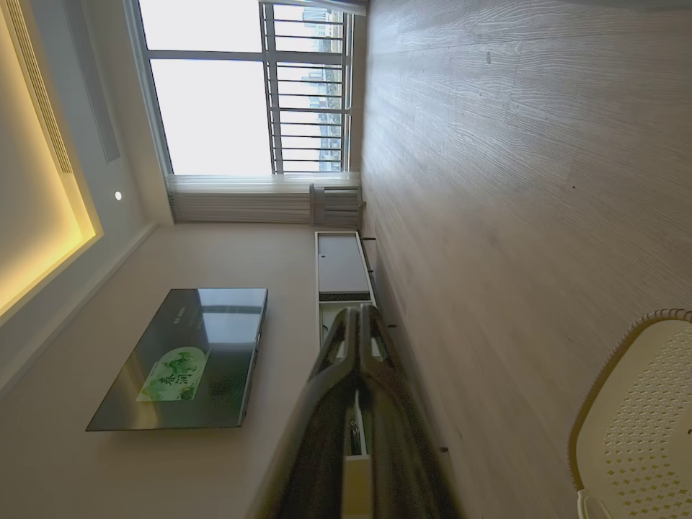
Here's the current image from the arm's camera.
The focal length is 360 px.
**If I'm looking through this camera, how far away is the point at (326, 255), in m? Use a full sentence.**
From the viewpoint of this photo, the point at (326, 255) is 2.54 m away.

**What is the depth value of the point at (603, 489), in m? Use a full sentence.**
Along the camera's viewing axis, the point at (603, 489) is 0.43 m out.

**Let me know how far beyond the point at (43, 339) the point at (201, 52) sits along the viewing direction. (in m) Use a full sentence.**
Subtracting the depth of the point at (43, 339) from that of the point at (201, 52) gives 1.12 m.

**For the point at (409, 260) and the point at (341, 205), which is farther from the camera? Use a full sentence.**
Ranking the point at (409, 260) and the point at (341, 205) by depth, the farther comes out as the point at (341, 205).

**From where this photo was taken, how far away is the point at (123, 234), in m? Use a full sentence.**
The point at (123, 234) appears at a camera distance of 3.60 m.

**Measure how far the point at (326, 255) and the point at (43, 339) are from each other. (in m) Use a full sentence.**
Taking depth into account, the point at (326, 255) and the point at (43, 339) are 2.02 m apart.

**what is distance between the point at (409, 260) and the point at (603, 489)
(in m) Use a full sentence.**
As the crow flies, the point at (409, 260) to the point at (603, 489) is 1.51 m.

